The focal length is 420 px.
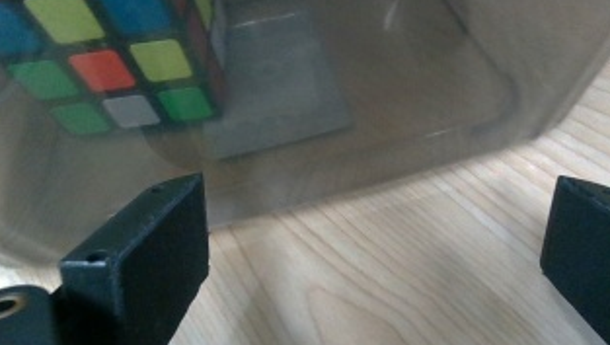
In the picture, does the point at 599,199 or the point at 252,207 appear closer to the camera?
the point at 599,199

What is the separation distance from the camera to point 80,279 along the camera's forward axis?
6.5 cm

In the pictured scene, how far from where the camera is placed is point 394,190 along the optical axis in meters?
0.134

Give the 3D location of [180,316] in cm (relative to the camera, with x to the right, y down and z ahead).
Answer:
(-2.4, 2.8, 8.4)

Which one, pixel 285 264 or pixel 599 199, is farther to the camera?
pixel 285 264

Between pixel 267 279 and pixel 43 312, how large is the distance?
0.068 m

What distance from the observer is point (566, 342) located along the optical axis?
0.334ft

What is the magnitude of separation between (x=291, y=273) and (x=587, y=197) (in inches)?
3.05

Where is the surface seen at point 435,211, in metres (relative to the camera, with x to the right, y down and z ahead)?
(0.040, 0.012, 0.128)

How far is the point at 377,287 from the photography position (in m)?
0.117

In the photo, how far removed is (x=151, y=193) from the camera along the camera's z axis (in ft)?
0.285

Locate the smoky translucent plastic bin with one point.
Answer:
(408, 53)

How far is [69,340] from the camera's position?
0.064 m

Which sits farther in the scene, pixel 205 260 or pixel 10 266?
pixel 10 266

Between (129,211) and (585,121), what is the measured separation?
144 mm

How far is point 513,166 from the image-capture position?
133 mm

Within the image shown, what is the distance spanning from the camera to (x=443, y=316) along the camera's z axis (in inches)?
4.32

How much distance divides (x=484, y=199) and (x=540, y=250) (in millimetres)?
22
